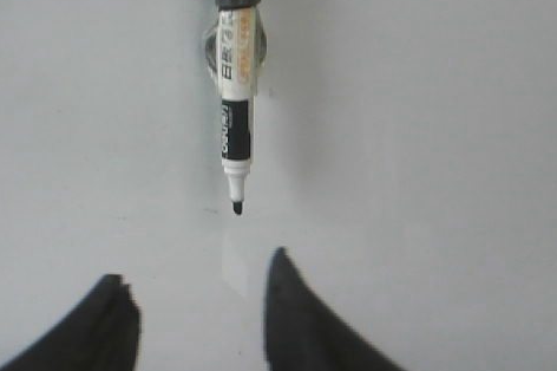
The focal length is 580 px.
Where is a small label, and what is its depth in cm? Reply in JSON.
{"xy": [235, 111], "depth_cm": 26.3}
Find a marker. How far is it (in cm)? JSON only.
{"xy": [241, 40], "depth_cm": 25.3}
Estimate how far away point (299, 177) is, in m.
0.312
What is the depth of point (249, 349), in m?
0.359
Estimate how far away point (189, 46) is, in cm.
27.9
